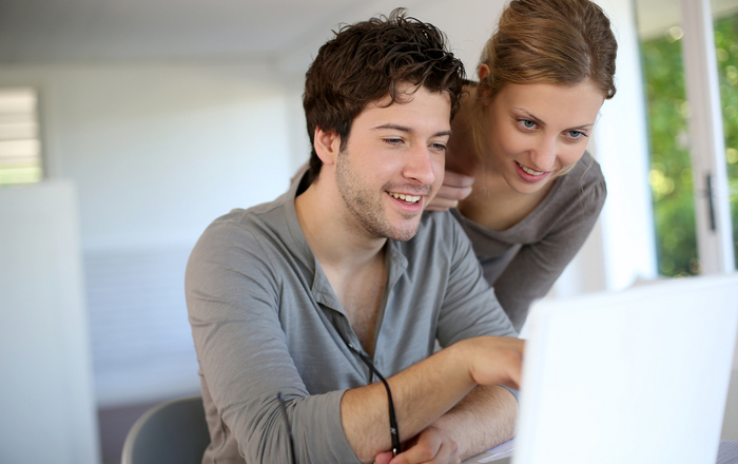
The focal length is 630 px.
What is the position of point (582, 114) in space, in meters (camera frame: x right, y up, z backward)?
(0.36, 0.20, -1.05)

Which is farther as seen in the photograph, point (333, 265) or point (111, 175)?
point (111, 175)

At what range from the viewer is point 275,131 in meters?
5.16

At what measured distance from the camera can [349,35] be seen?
3.59 feet

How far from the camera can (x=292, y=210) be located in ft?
3.58

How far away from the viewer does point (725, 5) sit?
2760 millimetres

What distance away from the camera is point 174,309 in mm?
4832

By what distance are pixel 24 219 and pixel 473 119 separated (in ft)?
6.08

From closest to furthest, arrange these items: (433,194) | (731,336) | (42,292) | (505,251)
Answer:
1. (731,336)
2. (433,194)
3. (505,251)
4. (42,292)

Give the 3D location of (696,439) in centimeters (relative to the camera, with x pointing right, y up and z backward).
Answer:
(31, -19, -59)

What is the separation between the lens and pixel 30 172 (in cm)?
463

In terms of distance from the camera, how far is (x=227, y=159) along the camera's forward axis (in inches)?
198

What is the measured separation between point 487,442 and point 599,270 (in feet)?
4.25

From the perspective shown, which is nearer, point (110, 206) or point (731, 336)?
point (731, 336)

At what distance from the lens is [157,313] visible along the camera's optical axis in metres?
4.79

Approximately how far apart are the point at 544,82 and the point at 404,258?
392mm

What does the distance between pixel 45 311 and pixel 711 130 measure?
2.88 m

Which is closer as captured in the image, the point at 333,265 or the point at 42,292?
the point at 333,265

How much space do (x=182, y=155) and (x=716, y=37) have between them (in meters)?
3.72

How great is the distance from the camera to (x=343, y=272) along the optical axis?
1.16 meters

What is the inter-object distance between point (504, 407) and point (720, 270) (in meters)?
2.37

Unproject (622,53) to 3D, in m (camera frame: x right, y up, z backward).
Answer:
(0.60, 0.42, -1.49)

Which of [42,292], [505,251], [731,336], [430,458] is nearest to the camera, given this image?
[731,336]
